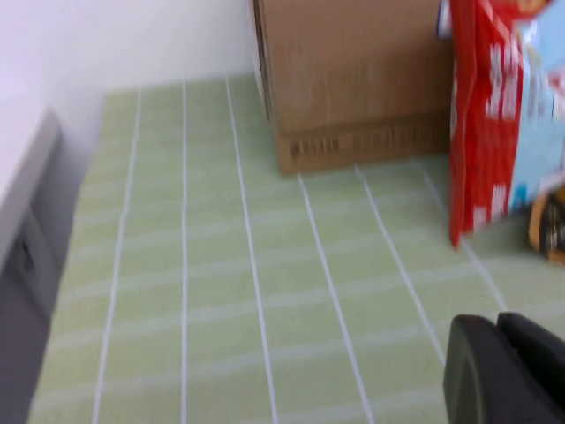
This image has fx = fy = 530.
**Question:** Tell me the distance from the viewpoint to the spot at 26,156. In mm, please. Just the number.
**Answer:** 540

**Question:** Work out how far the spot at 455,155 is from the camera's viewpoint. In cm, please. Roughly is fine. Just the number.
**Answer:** 35

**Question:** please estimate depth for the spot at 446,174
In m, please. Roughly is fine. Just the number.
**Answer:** 0.44

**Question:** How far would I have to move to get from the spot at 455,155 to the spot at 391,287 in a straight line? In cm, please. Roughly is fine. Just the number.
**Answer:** 10

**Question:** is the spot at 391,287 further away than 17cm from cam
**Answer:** yes

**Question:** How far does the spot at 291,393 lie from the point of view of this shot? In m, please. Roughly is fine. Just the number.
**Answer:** 0.29

